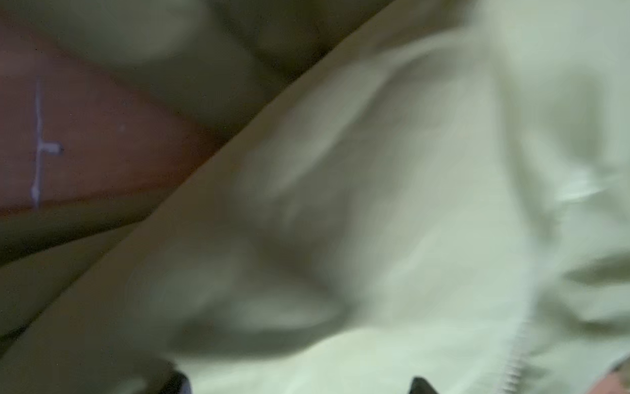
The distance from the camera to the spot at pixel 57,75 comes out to 9 centimetres.
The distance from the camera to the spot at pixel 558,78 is 10 centimetres.
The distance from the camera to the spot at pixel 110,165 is 11 centimetres.
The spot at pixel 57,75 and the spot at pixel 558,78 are 15 centimetres apart.
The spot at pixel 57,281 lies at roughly 9 centimetres from the camera.
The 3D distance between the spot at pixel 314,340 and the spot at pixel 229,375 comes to 3 centimetres.
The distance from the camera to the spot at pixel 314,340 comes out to 11 centimetres.
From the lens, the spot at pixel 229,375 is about 9 centimetres away.
